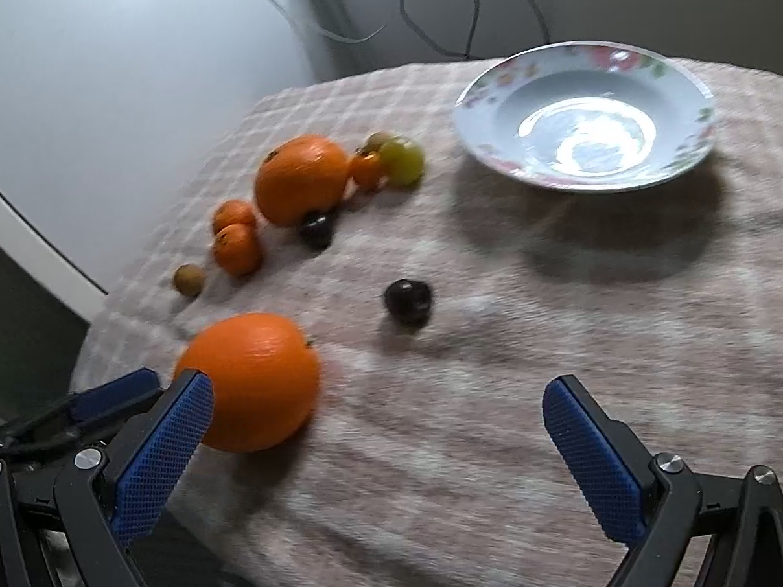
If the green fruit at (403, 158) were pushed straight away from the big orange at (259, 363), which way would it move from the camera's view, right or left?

right

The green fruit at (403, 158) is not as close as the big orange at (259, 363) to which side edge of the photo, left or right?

left

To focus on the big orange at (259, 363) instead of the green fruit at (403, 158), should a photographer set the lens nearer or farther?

nearer

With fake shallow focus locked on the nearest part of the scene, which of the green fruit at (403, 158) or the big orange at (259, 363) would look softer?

the green fruit

